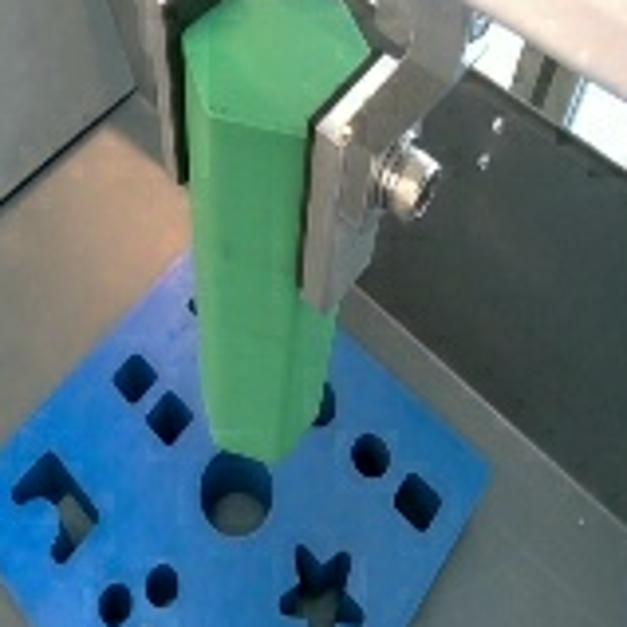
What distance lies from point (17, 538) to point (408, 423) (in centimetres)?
23.8

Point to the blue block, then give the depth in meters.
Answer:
(132, 550), 0.335 meters

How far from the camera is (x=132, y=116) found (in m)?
0.566

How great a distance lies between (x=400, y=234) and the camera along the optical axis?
1.440ft

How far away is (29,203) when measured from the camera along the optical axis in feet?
1.666

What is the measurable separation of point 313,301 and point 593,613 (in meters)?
0.346

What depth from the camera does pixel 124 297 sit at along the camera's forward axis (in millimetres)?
472

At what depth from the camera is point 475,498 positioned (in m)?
0.373

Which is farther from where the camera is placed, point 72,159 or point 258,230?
point 72,159

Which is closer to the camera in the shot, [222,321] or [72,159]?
[222,321]

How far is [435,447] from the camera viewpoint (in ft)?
1.263

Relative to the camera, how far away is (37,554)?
12.90 inches

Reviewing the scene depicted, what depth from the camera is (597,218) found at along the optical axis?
0.339m

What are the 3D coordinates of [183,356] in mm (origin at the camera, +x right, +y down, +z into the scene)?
(-86, 21, 397)

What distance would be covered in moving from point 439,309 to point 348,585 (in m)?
0.171

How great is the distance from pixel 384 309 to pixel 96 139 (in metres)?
0.285

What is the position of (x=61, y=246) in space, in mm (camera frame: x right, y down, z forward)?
(-209, -42, 489)

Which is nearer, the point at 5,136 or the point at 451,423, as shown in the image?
the point at 451,423
